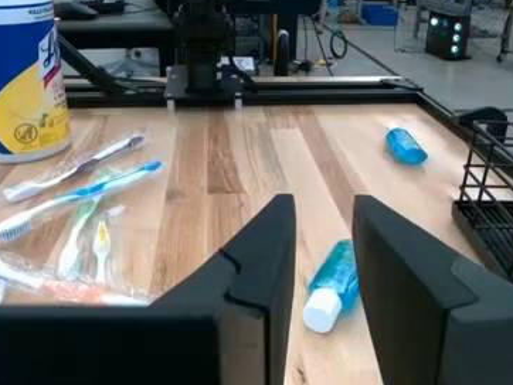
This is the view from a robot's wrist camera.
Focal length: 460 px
- From the hand camera, give the white toothbrush at (102,237)'s vertical offset from the gripper centerline.
(A) up 17.3 cm (B) down 17.3 cm
- B
- In the direction the fingers point, how far is the white toothbrush at (102,237) ahead of the jaws?
(A) 51.6 cm (B) 25.3 cm (C) 105.2 cm (D) 214.6 cm
- B
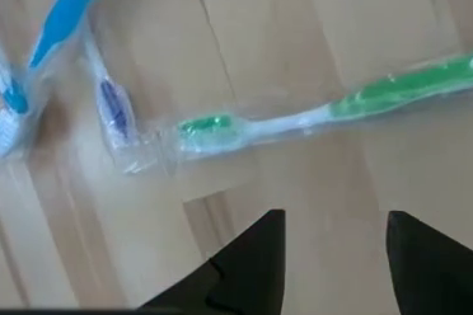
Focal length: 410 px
- From the hand camera, give the plastic-wrapped toothbrush at (117,121)'s vertical offset from the gripper centerline. (in cm)
- up 0.6 cm
- In the direction the fingers point, how far is the plastic-wrapped toothbrush at (117,121) ahead of the jaws?
(A) 2.3 cm (B) 1.2 cm (C) 8.2 cm (D) 4.4 cm
- C
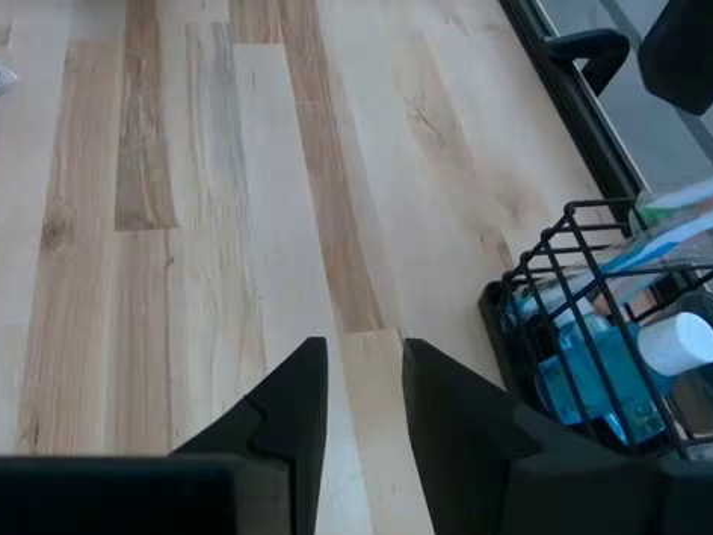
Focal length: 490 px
- In the direction the fingers point, how far is the white cap at (679,346) ahead of the jaws?
(A) 4.4 cm (B) 8.4 cm
- B
